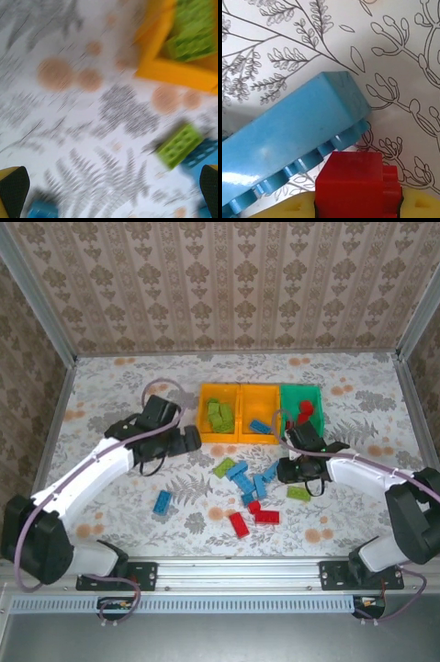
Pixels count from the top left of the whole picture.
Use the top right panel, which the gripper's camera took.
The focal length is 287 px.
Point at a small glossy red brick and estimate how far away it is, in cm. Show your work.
Pixel: (353, 189)
Opposite edges: (315, 212), (398, 212)
Span in pixels = 398 - 315 = 83 px
Physical span ~ 2.3 cm
Depth = focal length * physical span / span in pixels = 287 * 2.3 / 83 = 8.0 cm
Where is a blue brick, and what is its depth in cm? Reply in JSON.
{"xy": [278, 156], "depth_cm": 9.5}
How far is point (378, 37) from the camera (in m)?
0.113
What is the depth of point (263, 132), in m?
0.095
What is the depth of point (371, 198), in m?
0.077
